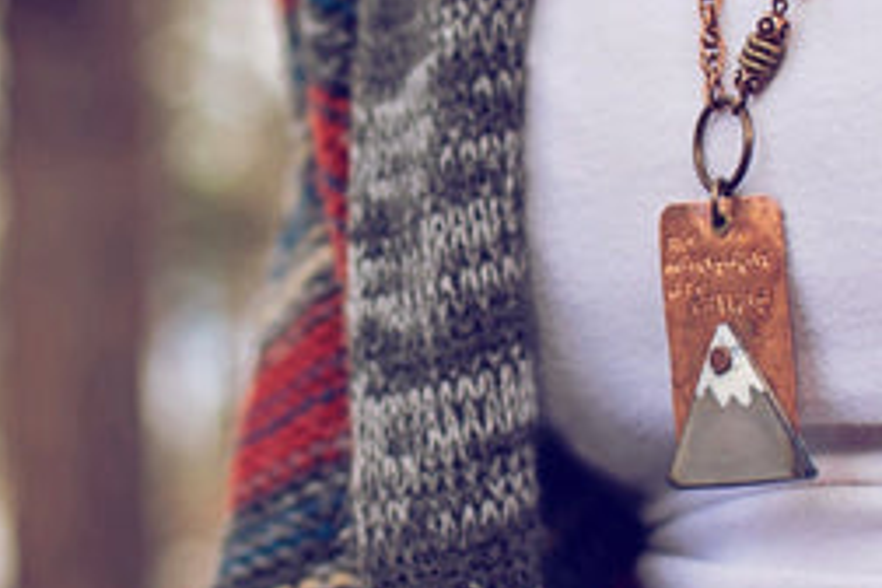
The copper pendant: how wide? Tell me briefly. Answer: Around 0.026 meters, I'd say.
I need the width of the triangle mountain charm. Tell me briefly. Answer: About 0.033 meters across.
How far off is the triangle mountain charm seen at x=736, y=425 from the copper pendant seen at x=733, y=344? Tell me briefly. Answer: They're about 0.018 meters apart.
What does the copper pendant measure lengthwise? Tell me briefly. Answer: Best guess, 0.065 meters.
At what distance from the camera does the triangle mountain charm appear? Tell me briefly. Answer: Its depth is about 0.546 meters.
